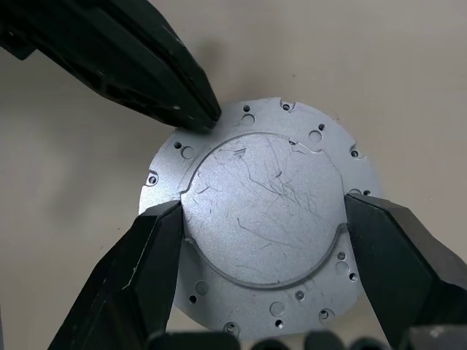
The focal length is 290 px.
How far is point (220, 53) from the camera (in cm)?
14.6
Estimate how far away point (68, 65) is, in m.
0.08
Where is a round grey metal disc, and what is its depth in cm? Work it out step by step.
Pixel: (261, 182)
Endpoints: (225, 109), (310, 328)
Span in the image = √((310 - 225)² + (328 - 109)²) = 235 px
Actual span ≈ 8.2 cm
Depth = focal length × actual span / span in the image = 290 × 8.2 / 235 = 10.1 cm
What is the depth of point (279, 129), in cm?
10.7
